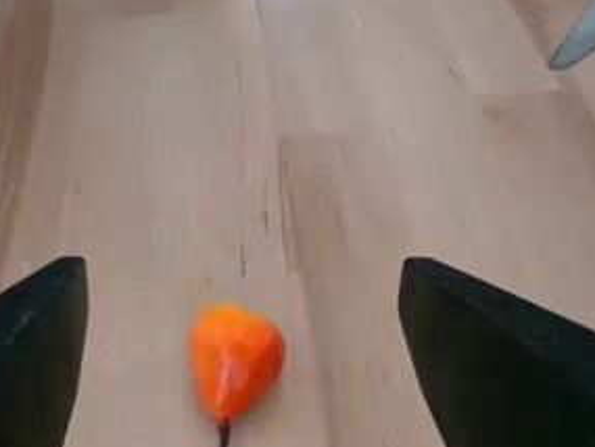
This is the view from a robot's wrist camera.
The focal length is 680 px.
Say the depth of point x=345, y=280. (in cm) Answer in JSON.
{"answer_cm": 25.5}
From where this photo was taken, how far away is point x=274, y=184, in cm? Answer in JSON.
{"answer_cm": 28.3}
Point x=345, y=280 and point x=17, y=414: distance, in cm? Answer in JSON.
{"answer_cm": 18.8}
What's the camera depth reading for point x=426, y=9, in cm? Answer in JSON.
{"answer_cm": 36.9}
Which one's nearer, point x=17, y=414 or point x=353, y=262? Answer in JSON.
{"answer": "point x=17, y=414"}
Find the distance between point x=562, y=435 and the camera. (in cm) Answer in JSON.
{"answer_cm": 7.5}
